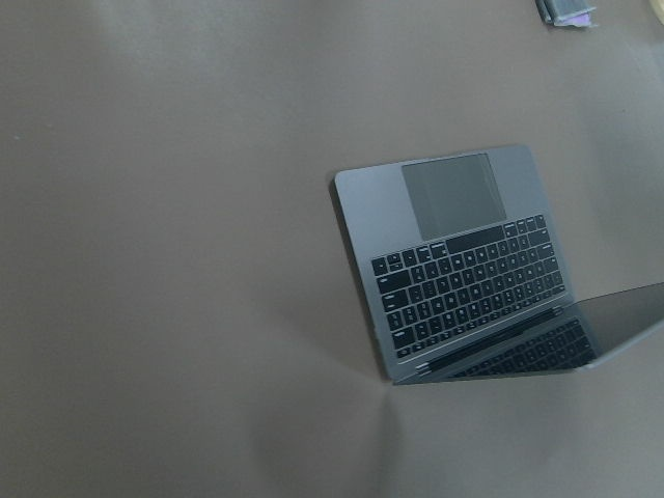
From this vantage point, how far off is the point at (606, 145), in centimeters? roughly 73.4 cm
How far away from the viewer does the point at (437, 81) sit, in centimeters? roughly 58.2 cm
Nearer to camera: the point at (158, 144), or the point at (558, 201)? the point at (158, 144)
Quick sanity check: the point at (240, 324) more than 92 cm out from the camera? nope
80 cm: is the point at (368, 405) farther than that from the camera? nope
